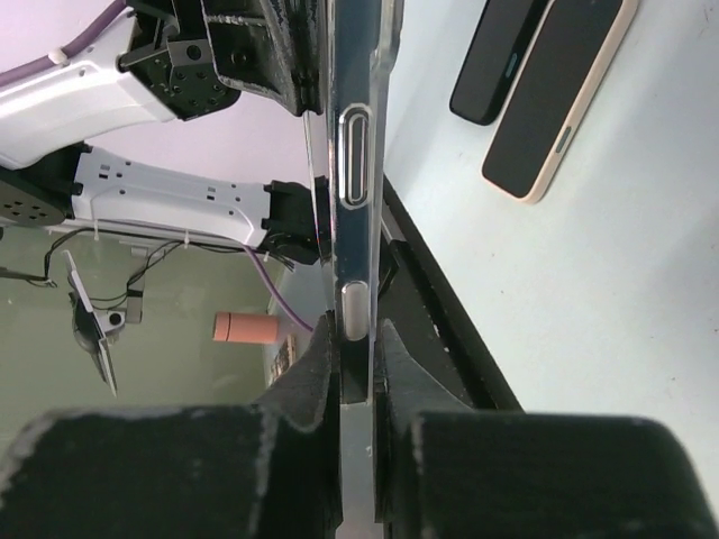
[request] Guess how far pixel (396, 112) is from the lens.
[reply] 58.2 centimeters
[request] What's the distance from my viewpoint to pixel (585, 49)?
[reply] 29.5 centimeters
[request] Quick check: how far is pixel (698, 265) from pixel (172, 69)?
[reply] 32.3 centimeters
[request] In this image, is pixel (411, 91) over 40 centimeters away from the camera? (yes/no)
[reply] yes
[request] Does pixel (200, 195) lie beyond 75 centimeters of the camera? (yes/no)
[reply] no
[request] I need the actual distance from pixel (585, 49) to pixel (411, 91), not the on-screen one.
[reply] 27.9 centimeters
[request] Which is further into the scene, pixel (698, 265) or pixel (158, 40)?
[reply] pixel (158, 40)
